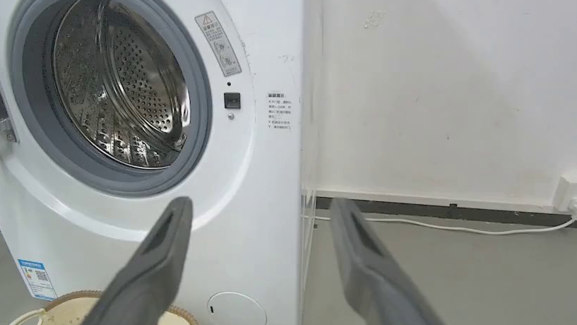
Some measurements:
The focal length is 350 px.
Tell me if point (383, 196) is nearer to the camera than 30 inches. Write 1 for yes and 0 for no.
0
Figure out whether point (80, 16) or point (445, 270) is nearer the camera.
point (80, 16)
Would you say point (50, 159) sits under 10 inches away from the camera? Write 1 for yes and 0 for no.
0
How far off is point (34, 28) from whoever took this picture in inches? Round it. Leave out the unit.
19
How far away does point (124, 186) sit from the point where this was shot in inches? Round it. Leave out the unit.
22
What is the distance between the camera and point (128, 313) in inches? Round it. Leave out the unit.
3
